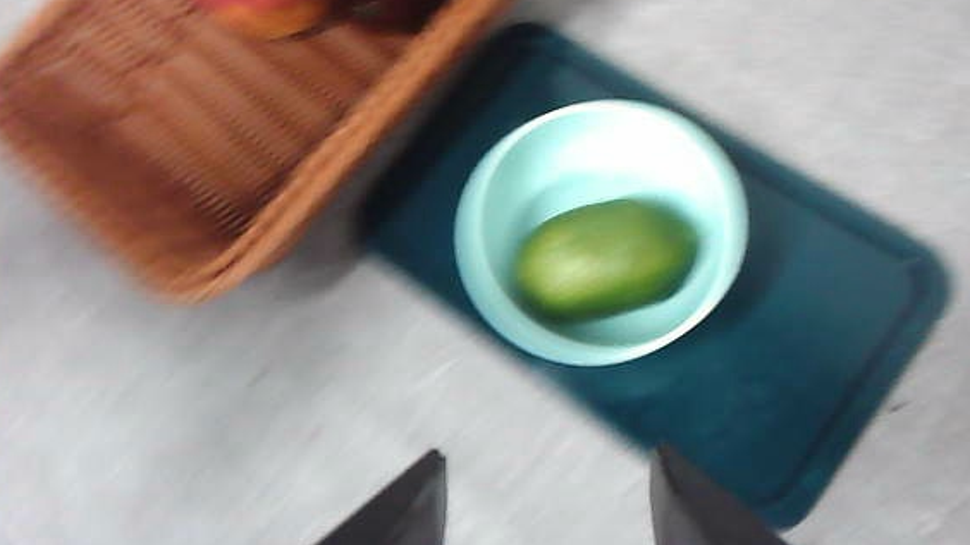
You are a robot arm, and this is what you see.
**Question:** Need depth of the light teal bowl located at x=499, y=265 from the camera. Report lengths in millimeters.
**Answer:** I'd estimate 360 millimeters.

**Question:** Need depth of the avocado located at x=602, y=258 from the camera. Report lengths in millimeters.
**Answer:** I'd estimate 335 millimeters.

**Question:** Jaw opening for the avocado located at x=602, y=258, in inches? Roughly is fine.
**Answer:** I'd put it at 2 inches.

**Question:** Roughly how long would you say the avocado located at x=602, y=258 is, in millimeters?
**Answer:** About 84 millimeters, I think.

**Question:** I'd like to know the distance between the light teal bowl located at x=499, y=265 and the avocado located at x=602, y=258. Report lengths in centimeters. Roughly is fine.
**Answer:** Roughly 5 centimeters in a straight line.

